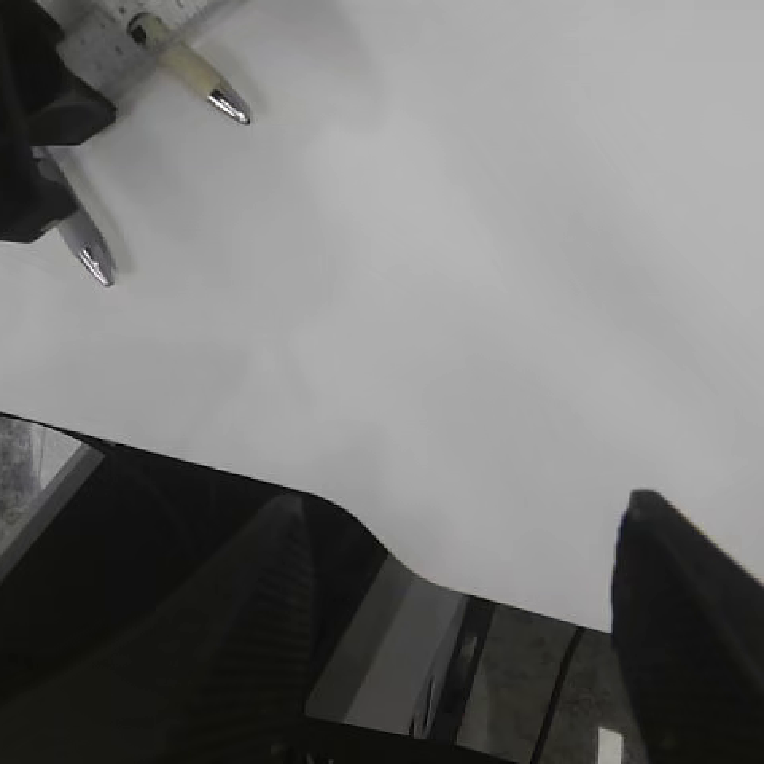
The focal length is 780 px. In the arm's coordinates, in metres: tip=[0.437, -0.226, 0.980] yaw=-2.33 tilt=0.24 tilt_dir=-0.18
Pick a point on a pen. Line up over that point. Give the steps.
Pen: pixel (148, 31)
Spot straight below the gripper: (513, 308)
Gap right in the image ≈ -0.139 m
Gap up in the image ≈ 0.103 m
Image right, in the arm's axes = (cos(yaw), sin(yaw)) = (cos(-2.33), sin(-2.33)) = (-0.688, -0.725)
Image up, in the arm's axes = (-sin(yaw), cos(yaw)) = (0.725, -0.688)
Move = gap right · image right + gap up · image up = -0.139 · (-0.688, -0.725) + 0.103 · (0.725, -0.688) = (0.170, 0.030) m
New position = tip + move = (0.437, -0.226) + (0.170, 0.030) = (0.607, -0.196) m
Distance to move = √(0.170² + 0.030²) = 0.173 m
Lined up already (within 0.02 m)? 0.173 ≥ 0.02, so no
